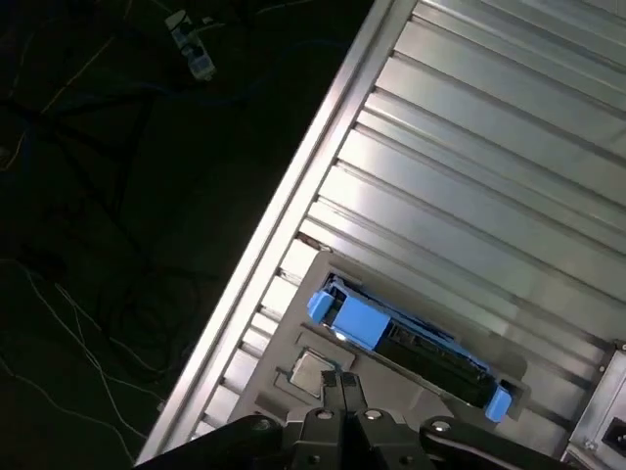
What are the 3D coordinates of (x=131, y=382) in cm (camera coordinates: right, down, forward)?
(-58.5, 45.7, 123.6)

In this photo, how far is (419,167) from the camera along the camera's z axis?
0.369m

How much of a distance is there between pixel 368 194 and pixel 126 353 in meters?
1.163

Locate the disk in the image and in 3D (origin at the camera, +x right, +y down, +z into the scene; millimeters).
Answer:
(416,345), at (56, 57, 211)

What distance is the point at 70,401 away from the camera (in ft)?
4.111

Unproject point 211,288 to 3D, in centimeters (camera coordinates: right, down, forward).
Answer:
(-32.1, 15.2, 122.3)

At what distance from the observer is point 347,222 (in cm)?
37.2

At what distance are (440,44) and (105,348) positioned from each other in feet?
4.270

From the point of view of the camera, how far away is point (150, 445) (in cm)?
37.5

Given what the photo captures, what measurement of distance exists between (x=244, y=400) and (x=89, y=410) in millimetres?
1177

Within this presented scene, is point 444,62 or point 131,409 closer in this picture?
point 444,62

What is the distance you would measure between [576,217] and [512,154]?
3.29 inches

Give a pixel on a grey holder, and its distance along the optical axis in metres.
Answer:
(294,333), 0.357 metres

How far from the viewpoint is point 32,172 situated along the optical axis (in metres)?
1.267

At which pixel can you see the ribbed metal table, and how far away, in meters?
[489,147], 0.366 meters

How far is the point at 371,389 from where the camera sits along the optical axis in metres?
0.354

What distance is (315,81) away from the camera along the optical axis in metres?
1.230

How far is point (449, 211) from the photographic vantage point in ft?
1.198

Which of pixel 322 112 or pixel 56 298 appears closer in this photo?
pixel 322 112
